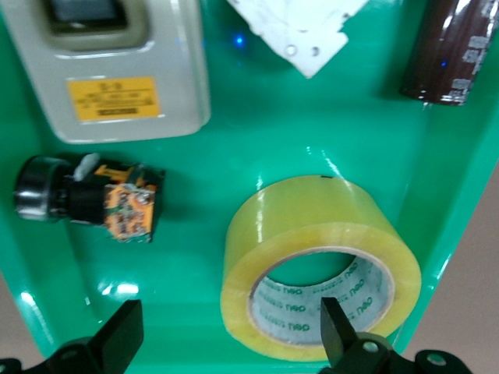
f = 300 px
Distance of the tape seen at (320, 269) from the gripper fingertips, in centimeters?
~8.3 centimeters.

